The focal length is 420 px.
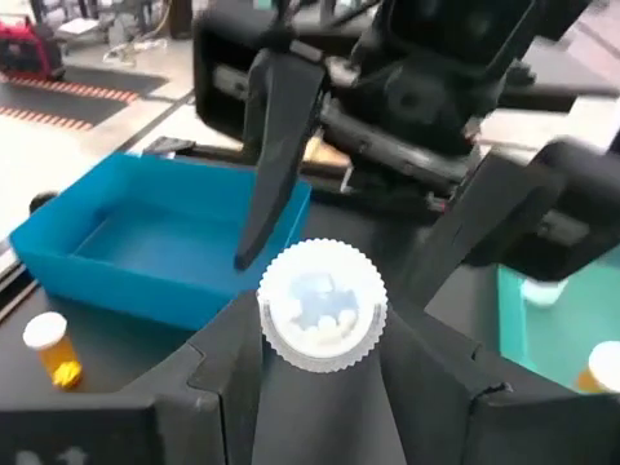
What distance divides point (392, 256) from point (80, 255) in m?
0.348

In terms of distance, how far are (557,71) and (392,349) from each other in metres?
0.945

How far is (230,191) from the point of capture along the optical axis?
0.490m

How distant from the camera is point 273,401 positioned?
1.089 feet

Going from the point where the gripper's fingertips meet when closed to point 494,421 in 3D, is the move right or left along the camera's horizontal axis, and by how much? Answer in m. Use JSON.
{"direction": "right", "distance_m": 0.022}

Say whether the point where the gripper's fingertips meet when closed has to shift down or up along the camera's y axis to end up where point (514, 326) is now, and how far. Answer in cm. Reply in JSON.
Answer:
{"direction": "down", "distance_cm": 5.7}

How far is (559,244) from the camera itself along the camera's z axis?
0.578 feet

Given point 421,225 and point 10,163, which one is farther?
point 10,163

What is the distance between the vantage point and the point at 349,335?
104 mm

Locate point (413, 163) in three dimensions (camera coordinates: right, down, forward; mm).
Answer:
(45, -30, 187)

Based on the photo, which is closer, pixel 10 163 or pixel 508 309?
pixel 508 309

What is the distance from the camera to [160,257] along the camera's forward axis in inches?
17.73

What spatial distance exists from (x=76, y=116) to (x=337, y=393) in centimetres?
290.7

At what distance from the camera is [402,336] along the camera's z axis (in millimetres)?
85

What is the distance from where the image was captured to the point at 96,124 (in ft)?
8.437

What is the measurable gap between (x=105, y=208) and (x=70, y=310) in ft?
0.489

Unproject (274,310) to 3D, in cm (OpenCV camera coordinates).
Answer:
(-0.9, 2.0, 10.5)

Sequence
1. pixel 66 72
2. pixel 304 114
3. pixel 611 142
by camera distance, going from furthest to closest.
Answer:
1. pixel 66 72
2. pixel 611 142
3. pixel 304 114

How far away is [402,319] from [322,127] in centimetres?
12.5

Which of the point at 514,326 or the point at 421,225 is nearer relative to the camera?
the point at 514,326

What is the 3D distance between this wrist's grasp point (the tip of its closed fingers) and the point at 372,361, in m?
0.280

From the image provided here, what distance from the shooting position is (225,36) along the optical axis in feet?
0.560

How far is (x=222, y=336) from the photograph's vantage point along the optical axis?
0.077 meters

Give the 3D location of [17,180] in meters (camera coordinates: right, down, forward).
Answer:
(-1.510, -0.271, 2.047)

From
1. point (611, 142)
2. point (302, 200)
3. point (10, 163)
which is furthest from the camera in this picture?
point (10, 163)

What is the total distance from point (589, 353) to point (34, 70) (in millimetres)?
3812

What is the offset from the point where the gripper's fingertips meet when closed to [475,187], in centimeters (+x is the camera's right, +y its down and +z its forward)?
(5.7, -3.6, 4.7)
